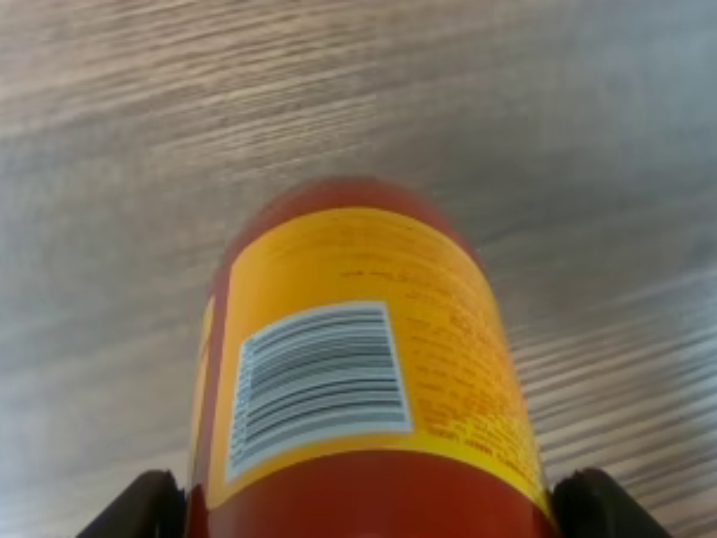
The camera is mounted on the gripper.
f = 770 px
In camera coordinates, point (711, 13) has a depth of 28.8 cm.
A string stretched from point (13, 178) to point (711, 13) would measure 26.1 cm.
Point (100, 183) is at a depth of 26.1 cm.
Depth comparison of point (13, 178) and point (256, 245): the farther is point (13, 178).
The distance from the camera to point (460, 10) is 26.9 cm.
